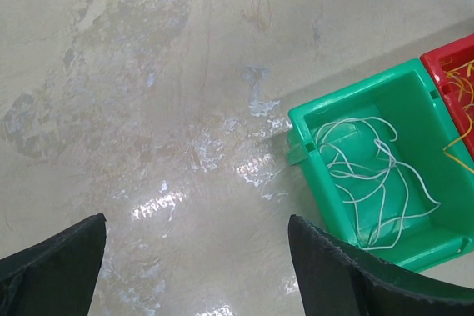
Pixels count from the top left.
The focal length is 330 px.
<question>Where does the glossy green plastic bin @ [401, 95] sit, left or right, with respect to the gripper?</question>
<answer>Right.</answer>
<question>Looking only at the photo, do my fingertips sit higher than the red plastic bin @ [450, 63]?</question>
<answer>No.</answer>
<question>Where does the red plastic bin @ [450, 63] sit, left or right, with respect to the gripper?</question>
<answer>Right.</answer>
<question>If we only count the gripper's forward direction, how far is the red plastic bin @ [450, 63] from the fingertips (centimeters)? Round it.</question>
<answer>Around 19 cm.</answer>
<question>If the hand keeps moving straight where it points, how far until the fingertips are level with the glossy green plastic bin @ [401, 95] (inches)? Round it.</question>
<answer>Around 6 in.</answer>
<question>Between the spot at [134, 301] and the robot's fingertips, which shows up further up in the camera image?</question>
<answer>The robot's fingertips.</answer>
